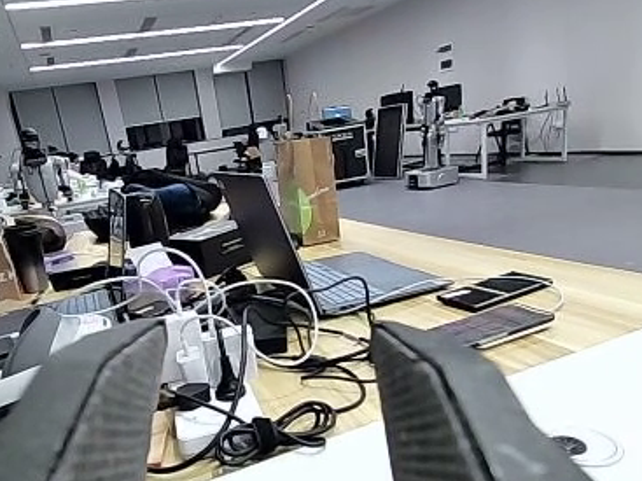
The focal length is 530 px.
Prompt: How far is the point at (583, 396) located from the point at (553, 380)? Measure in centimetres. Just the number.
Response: 3.8

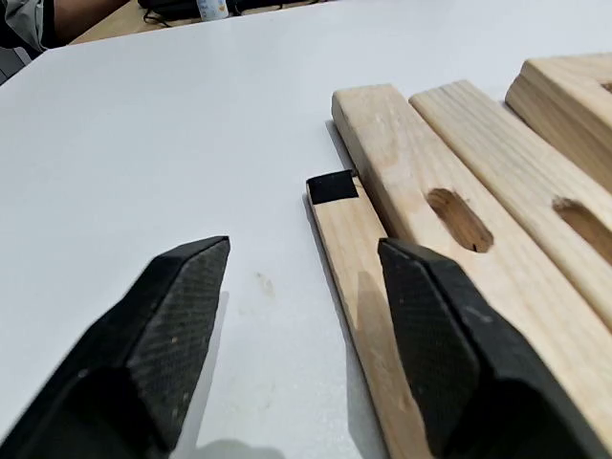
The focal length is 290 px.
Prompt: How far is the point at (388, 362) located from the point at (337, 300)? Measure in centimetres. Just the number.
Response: 3.1

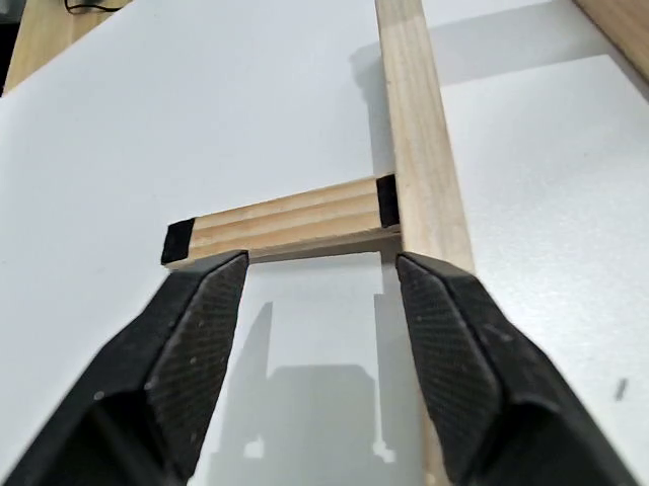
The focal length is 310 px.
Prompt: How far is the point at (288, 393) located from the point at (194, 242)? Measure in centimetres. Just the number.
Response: 8.2

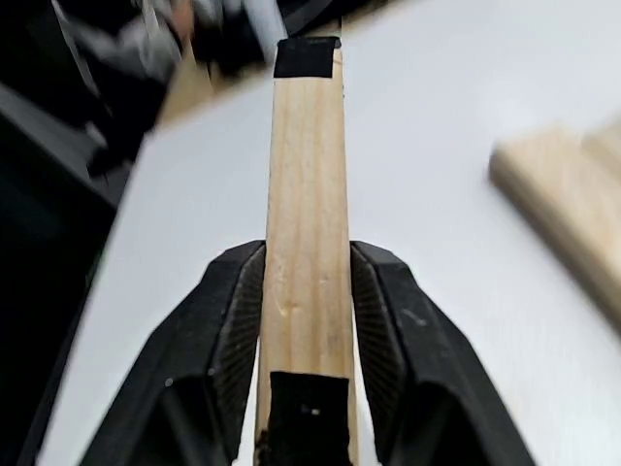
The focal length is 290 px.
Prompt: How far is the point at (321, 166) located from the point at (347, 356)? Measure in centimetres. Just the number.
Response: 6.6

